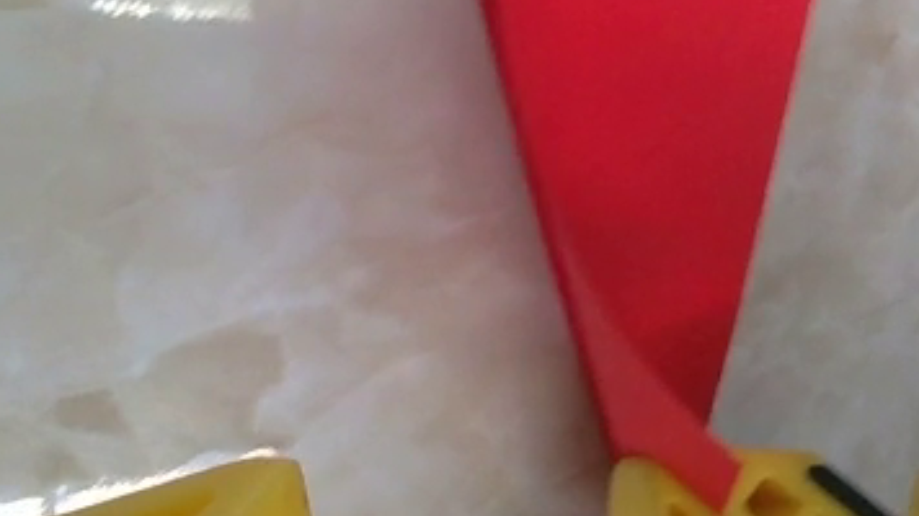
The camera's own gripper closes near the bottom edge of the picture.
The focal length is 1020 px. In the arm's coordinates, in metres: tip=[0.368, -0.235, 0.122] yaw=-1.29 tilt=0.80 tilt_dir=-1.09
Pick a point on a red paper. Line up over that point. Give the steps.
Red paper: pixel (646, 161)
Where the gripper would land: (140, 204)
Offset right in the image ≈ 0.086 m
Offset up in the image ≈ -0.004 m
Image right, in the arm's axes = (cos(yaw), sin(yaw)) = (cos(-1.29), sin(-1.29)) = (0.277, -0.961)
Image up, in the arm's axes = (-sin(yaw), cos(yaw)) = (0.961, 0.277)
Move = offset right × image right + offset up × image up = 0.086 × (0.277, -0.961) + (-0.004) × (0.961, 0.277) = (0.020, -0.084) m
New position = tip + move = (0.368, -0.235) + (0.020, -0.084) = (0.388, -0.319) m
Distance to move = √(0.020² + (-0.084)²) = 0.086 m
Already lined up (within 0.02 m)? 0.086 ≥ 0.02, so no
